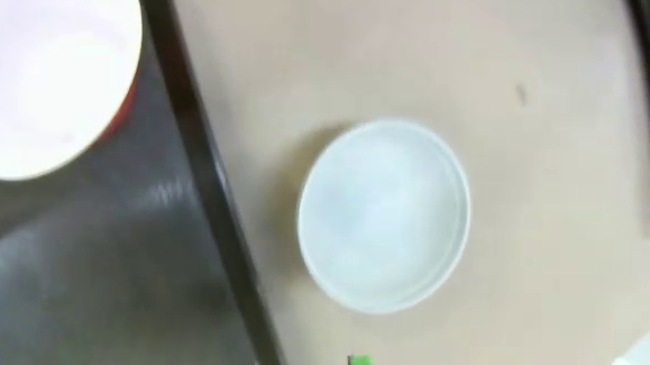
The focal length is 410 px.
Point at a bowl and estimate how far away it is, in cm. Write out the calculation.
Position in the image: (383, 216)
Endpoints: (383, 119), (383, 313)
Size in pixels = 313 - 119 = 194 px
Actual size ≈ 13.2 cm
Depth = focal length × actual size / size in pixels = 410 × 13.2 / 194 = 27.9 cm
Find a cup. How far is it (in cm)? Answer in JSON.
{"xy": [38, 58], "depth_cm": 13.4}
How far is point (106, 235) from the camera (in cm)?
24.2
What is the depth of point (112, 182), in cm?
23.8
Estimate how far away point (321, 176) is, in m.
0.26
